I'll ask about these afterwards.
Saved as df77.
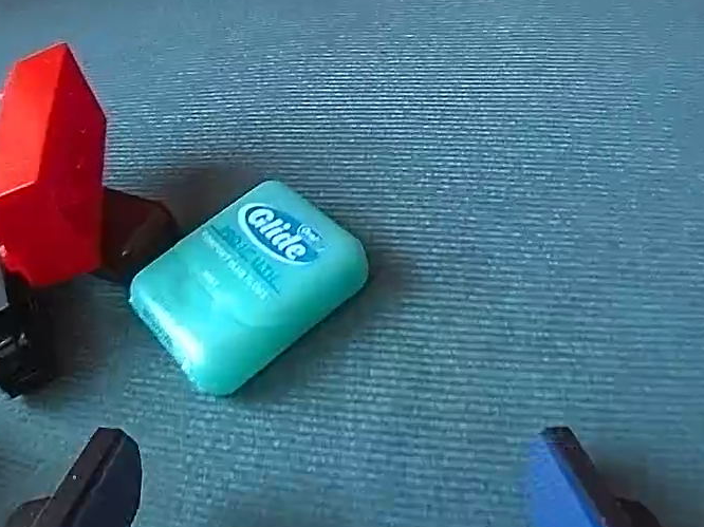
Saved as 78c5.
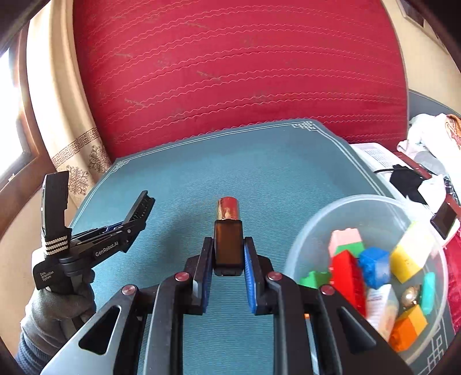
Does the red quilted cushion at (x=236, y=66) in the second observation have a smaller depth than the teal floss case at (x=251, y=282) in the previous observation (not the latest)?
No.
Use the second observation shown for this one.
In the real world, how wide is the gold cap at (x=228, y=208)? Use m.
0.016 metres.
